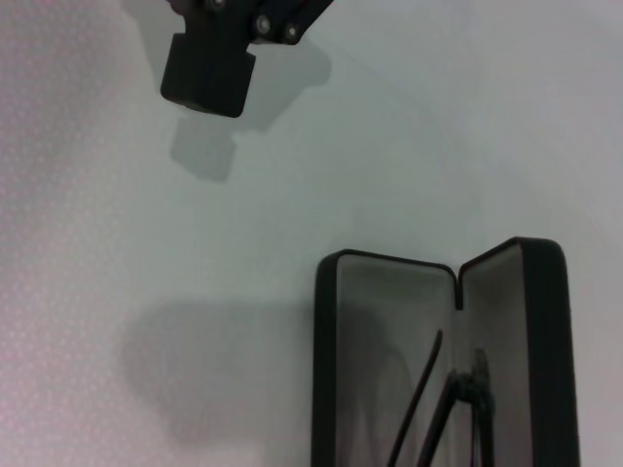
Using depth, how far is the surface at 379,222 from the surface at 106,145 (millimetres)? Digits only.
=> 126
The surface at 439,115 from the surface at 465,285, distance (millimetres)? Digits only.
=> 97
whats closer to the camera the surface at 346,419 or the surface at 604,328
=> surface at 346,419
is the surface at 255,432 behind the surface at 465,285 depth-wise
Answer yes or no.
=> No.
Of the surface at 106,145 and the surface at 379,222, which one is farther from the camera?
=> surface at 379,222
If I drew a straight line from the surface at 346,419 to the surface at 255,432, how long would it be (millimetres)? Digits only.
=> 39
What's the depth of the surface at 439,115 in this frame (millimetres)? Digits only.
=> 313
